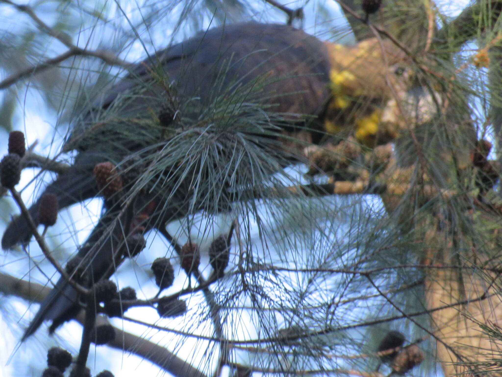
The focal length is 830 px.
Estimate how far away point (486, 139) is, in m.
0.847
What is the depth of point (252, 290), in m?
0.627
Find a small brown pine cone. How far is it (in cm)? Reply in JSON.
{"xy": [219, 255], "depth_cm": 64.7}
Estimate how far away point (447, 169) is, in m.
0.910
